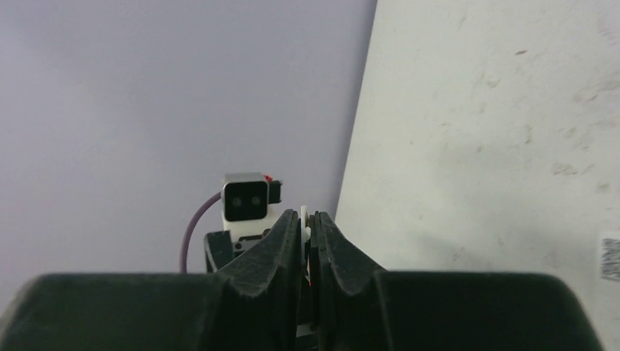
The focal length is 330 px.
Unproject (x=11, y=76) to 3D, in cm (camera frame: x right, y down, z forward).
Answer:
(-49.9, -16.5, 54.9)

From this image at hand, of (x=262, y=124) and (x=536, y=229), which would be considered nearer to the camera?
(x=536, y=229)

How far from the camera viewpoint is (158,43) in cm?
61.1

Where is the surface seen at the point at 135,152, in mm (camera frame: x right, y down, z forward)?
(-329, -43, 622)

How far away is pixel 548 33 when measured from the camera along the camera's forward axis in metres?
0.322

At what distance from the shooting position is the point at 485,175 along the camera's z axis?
0.367 m

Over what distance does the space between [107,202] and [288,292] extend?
0.641 m

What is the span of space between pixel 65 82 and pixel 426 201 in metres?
0.633

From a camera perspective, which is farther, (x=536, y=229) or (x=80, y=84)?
(x=80, y=84)

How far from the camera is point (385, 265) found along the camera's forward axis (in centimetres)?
52.9

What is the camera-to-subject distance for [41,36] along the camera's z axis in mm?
555

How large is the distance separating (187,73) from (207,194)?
9.40 inches

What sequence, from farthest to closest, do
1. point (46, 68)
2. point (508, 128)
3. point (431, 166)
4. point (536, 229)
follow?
point (46, 68)
point (431, 166)
point (508, 128)
point (536, 229)

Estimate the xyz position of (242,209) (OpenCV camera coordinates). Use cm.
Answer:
(-6.4, 3.2, 31.3)

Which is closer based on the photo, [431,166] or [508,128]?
[508,128]

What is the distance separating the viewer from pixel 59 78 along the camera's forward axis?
0.570m

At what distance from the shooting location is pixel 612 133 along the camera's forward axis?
257mm

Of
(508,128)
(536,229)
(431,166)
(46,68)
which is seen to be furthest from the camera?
(46,68)

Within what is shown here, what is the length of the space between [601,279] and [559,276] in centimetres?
3.1

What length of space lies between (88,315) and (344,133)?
2.387 ft

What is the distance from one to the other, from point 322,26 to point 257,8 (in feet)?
0.453

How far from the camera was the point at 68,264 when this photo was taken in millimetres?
614

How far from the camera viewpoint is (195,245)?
2.208 feet
